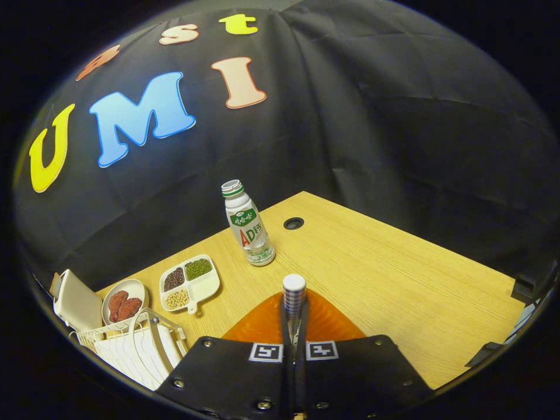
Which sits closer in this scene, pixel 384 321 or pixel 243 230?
pixel 384 321

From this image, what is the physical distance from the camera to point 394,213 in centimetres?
70.7

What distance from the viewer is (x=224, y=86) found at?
1.856 ft

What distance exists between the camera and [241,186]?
0.312m

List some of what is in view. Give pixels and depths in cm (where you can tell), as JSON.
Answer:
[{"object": "white box", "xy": [76, 303]}, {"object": "spoon", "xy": [294, 296], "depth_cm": 10.2}, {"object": "white wire basket", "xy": [134, 345]}, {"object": "orange plate", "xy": [266, 324]}, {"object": "small white drink bottle", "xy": [248, 224], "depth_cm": 32.2}, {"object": "wooden table", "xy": [395, 280], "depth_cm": 25.3}]

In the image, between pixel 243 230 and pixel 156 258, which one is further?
pixel 156 258

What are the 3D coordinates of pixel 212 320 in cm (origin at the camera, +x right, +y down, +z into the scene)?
(-12.5, 22.0, 26.8)

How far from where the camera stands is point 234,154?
26.24 inches

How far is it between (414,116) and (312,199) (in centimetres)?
50.0

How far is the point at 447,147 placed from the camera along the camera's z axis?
15.76 inches

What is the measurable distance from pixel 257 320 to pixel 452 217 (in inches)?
28.78

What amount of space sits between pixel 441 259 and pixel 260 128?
0.745 meters

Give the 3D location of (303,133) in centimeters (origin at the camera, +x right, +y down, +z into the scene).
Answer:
(9.6, -38.8, 78.2)

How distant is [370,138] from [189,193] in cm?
71.3

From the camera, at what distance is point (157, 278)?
15.92 inches

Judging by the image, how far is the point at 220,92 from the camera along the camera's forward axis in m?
0.568

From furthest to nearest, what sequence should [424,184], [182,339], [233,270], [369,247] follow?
[424,184], [233,270], [369,247], [182,339]

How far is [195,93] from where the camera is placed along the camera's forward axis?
0.517 meters
